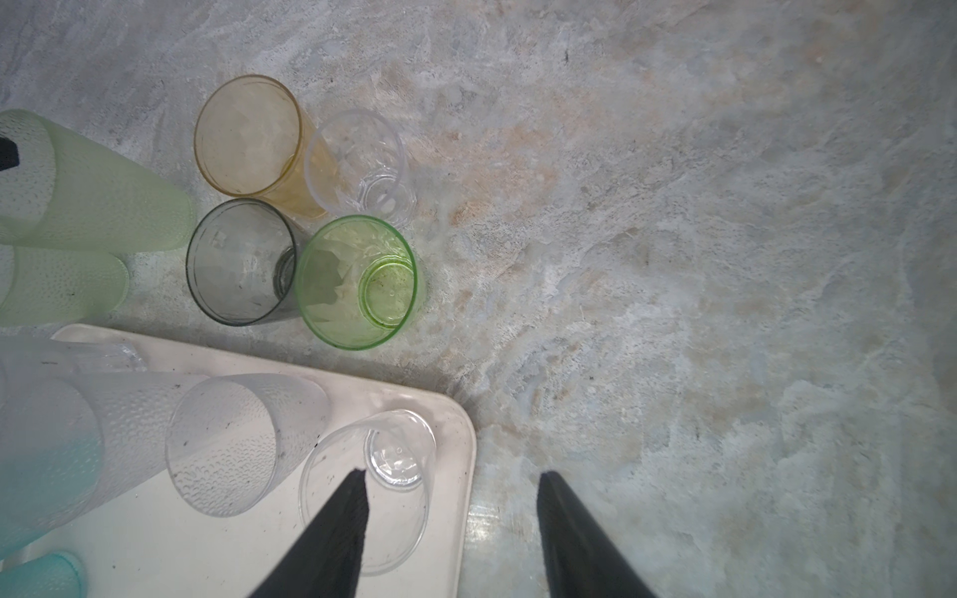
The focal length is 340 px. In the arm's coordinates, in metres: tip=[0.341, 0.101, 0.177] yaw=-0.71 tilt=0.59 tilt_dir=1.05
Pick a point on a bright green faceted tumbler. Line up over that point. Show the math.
Bright green faceted tumbler: at (360, 289)
Spot straight below the gripper: (476, 393)
Offset right in the picture ≈ -0.092 m
Offset up in the picture ≈ 0.076 m
Picture right, in the arm's axes = (cos(yaw), sin(yaw)) = (cos(-0.71), sin(-0.71)) = (0.758, -0.652)
Picture up, in the arm's axes = (-sin(yaw), cos(yaw)) = (0.652, 0.758)
Move = offset right × picture right + offset up × picture up = -0.092 × (0.758, -0.652) + 0.076 × (0.652, 0.758) = (-0.020, 0.118) m
Target = tip + move = (0.341, 0.101) + (-0.020, 0.118) = (0.321, 0.219) m
Length of the move = √((-0.020)² + 0.118²) = 0.120 m
Already lined up (within 0.02 m)? 0.120 ≥ 0.02, so no
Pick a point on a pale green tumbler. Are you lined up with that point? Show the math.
Pale green tumbler: at (81, 198)
Spot straight below the gripper: (476, 393)
Offset right in the picture ≈ -0.240 m
Offset up in the picture ≈ 0.121 m
Picture right, in the arm's axes = (cos(yaw), sin(yaw)) = (cos(-0.71), sin(-0.71)) = (0.758, -0.652)
Picture up, in the arm's axes = (-sin(yaw), cos(yaw)) = (0.652, 0.758)
Move = offset right × picture right + offset up × picture up = -0.240 × (0.758, -0.652) + 0.121 × (0.652, 0.758) = (-0.103, 0.248) m
Target = tip + move = (0.341, 0.101) + (-0.103, 0.248) = (0.238, 0.349) m
Length of the move = √((-0.103)² + 0.248²) = 0.269 m
Lined up (within 0.02 m)? 0.269 ≥ 0.02, so no
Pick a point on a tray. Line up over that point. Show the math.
Tray: at (151, 549)
Spot straight below the gripper: (476, 393)
Offset right in the picture ≈ -0.273 m
Offset up in the picture ≈ -0.125 m
Picture right, in the arm's axes = (cos(yaw), sin(yaw)) = (cos(-0.71), sin(-0.71)) = (0.758, -0.652)
Picture up, in the arm's axes = (-sin(yaw), cos(yaw)) = (0.652, 0.758)
Move = offset right × picture right + offset up × picture up = -0.273 × (0.758, -0.652) + (-0.125) × (0.652, 0.758) = (-0.288, 0.083) m
Target = tip + move = (0.341, 0.101) + (-0.288, 0.083) = (0.053, 0.184) m
Length of the move = √((-0.288)² + 0.083²) = 0.300 m
Already lined up (within 0.02 m)? 0.300 ≥ 0.02, so no
